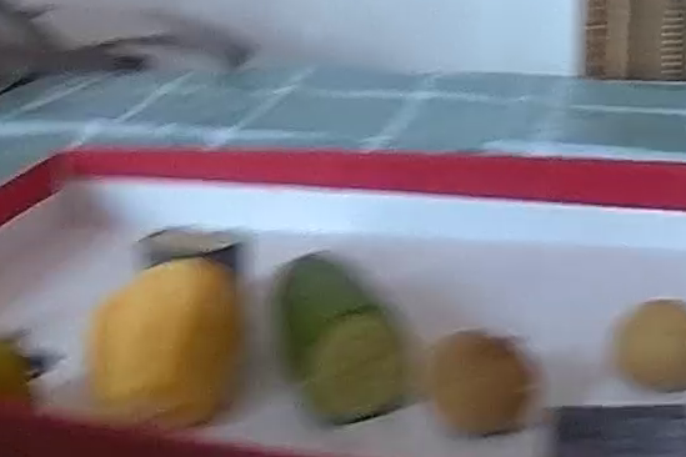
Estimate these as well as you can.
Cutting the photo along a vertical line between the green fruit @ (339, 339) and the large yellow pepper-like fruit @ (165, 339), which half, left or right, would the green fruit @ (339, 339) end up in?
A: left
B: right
B
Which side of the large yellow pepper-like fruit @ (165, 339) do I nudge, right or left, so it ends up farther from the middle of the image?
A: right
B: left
A
